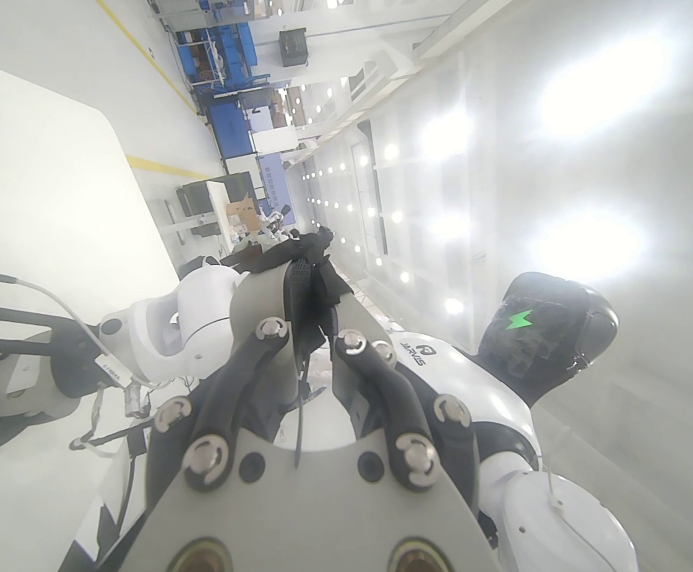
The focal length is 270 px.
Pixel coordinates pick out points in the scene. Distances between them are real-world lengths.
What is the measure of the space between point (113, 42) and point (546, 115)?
5.085 m

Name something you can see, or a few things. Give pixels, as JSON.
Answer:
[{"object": "thin black zip tie", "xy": [298, 421]}]

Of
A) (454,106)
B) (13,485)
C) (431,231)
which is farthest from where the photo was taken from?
(431,231)

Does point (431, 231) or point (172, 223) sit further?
point (431, 231)

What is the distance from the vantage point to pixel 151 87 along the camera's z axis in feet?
10.137

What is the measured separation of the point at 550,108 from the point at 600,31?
75.8cm

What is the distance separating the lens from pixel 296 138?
22.210 ft

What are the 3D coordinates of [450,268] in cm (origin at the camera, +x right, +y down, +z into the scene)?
(202.8, -36.5, 572.6)

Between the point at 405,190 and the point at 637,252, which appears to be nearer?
the point at 637,252

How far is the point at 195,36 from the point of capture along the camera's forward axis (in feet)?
14.592

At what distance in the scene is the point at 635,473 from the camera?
3.841m

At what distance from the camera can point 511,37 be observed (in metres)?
3.939

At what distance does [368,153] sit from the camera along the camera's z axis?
714.8cm

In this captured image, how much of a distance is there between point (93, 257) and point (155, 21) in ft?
19.079

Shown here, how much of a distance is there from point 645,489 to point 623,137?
13.231 feet

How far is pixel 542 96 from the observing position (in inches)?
148.33

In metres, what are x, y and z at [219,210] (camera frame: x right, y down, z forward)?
(-1.095, -0.649, 2.222)

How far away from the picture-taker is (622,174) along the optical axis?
331.6 cm
